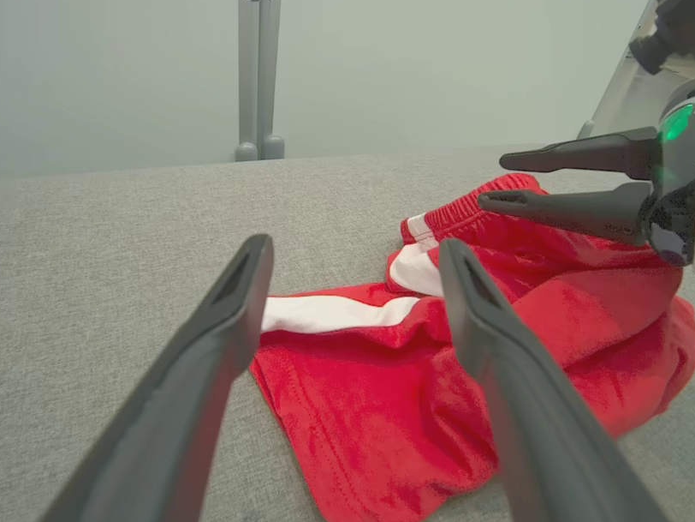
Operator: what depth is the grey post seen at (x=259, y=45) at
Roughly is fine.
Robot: The grey post seen at (x=259, y=45) sits about 61 centimeters away.
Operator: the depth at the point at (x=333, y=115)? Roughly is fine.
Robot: Approximately 74 centimeters.
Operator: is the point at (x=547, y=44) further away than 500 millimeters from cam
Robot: yes
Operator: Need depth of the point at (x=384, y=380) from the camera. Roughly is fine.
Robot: The depth is 22 centimeters.
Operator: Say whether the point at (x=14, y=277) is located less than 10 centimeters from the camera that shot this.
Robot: no
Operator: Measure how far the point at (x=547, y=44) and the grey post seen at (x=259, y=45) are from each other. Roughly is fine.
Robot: The distance is about 64 centimeters.
